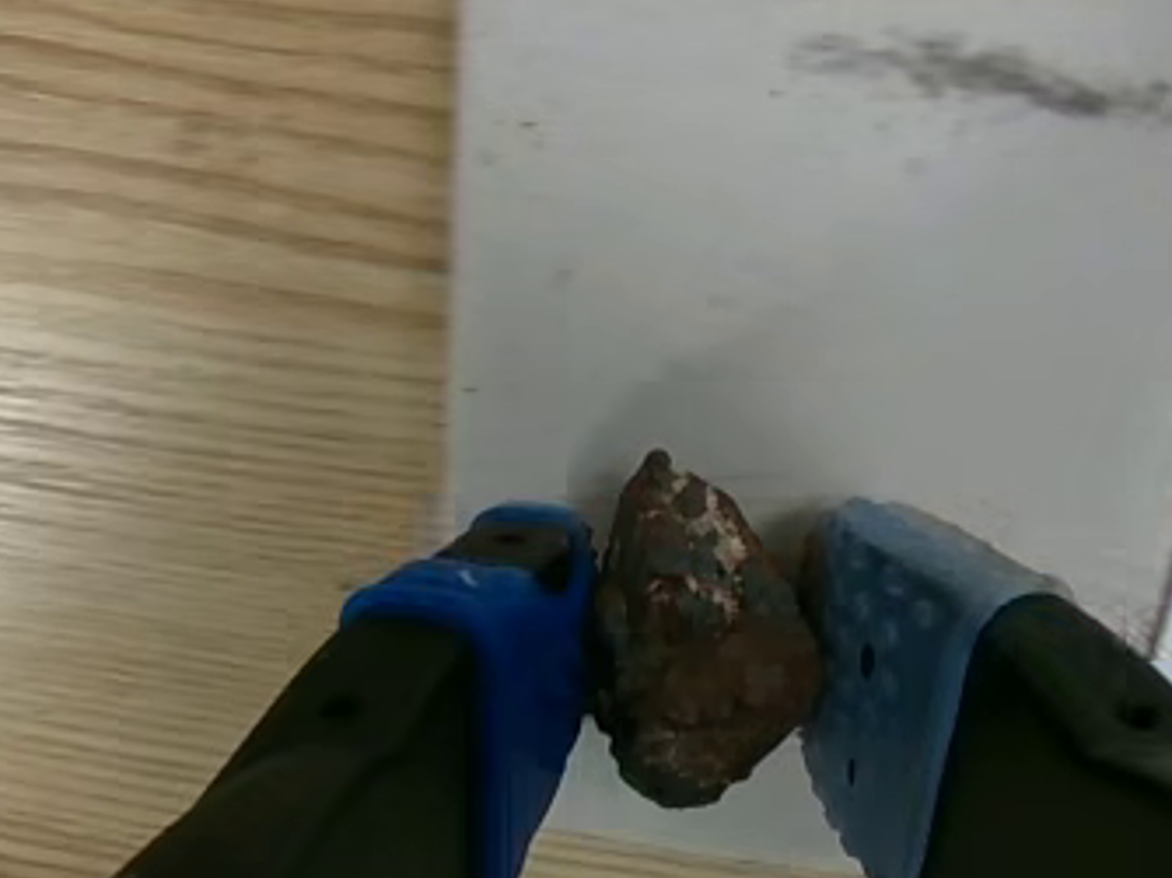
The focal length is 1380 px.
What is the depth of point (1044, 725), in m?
0.100
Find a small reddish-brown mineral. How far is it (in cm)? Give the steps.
Pixel: (711, 669)
Opposite edges: (596, 629), (806, 629)
Span in the image = 806 - 596 = 210 px
Actual span ≈ 2.0 cm
Distance from the camera = focal length * actual span / span in the image = 1380 * 2.0 / 210 = 13.1 cm
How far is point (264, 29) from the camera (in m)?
0.114
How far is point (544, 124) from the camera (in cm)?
10.3
